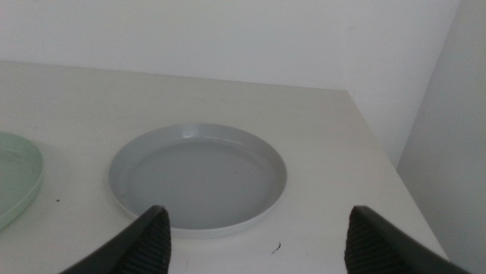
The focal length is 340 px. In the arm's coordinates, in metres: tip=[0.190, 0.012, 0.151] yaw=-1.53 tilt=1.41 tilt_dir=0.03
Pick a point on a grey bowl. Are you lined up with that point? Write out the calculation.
Grey bowl: pixel (199, 176)
Where the gripper would land, going straight down: below the picture
Offset right in the picture ≈ -0.048 m
Offset up in the picture ≈ 0.231 m
Picture right, in the arm's axes = (cos(yaw), sin(yaw)) = (cos(-1.53), sin(-1.53)) = (0.041, -0.999)
Picture up, in the arm's axes = (-sin(yaw), cos(yaw)) = (0.999, 0.041)
Move = offset right · picture right + offset up · picture up = -0.048 · (0.041, -0.999) + 0.231 · (0.999, 0.041) = (0.229, 0.057) m
New position = tip + move = (0.190, 0.012) + (0.229, 0.057) = (0.419, 0.069) m
Distance to move = √(0.229² + 0.057²) = 0.236 m
Lined up (within 0.02 m)? 0.236 ≥ 0.02, so no
